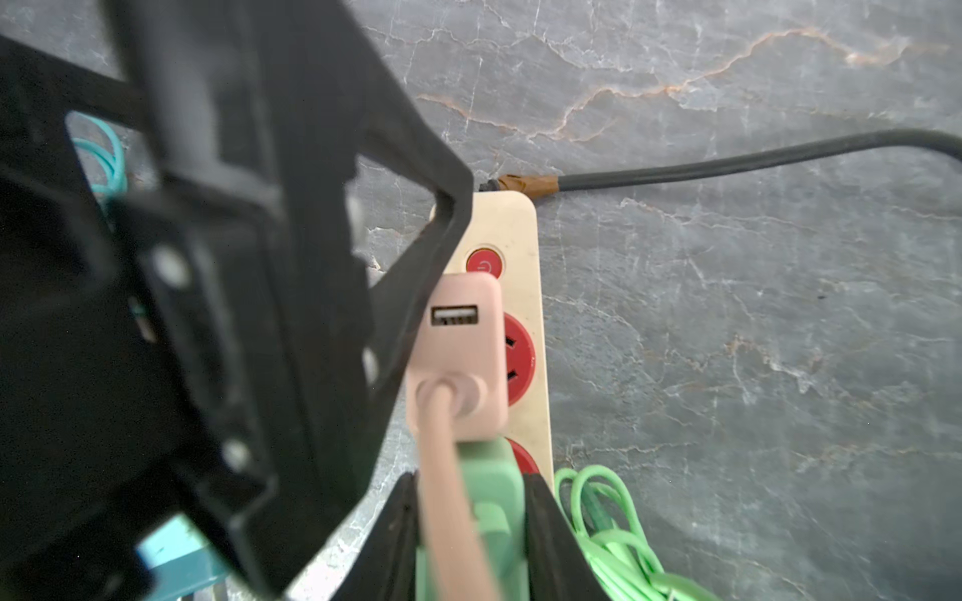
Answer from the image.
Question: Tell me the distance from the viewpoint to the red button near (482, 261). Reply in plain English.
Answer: Roughly 13.7 centimeters from the viewpoint.

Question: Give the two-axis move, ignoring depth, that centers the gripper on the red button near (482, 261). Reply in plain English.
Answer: Move 0.4 centimeters right and 3.9 centimeters up to align with the red button near (482, 261).

